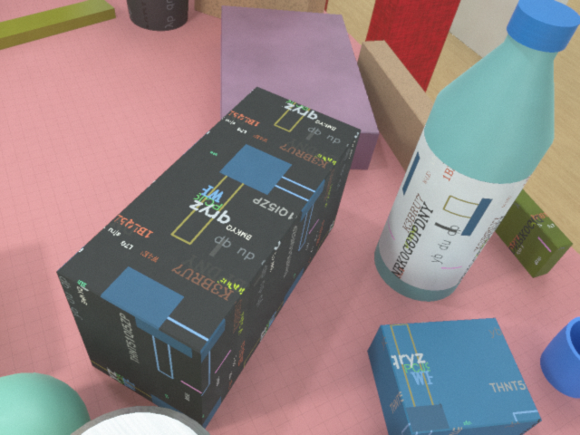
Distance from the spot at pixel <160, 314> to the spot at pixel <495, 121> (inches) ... 7.5
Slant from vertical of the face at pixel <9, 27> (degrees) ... 90
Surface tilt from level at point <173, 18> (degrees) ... 86
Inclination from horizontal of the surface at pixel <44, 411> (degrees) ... 36
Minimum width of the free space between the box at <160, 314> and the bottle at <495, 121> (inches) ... 1.5
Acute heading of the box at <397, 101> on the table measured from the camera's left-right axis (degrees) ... 73
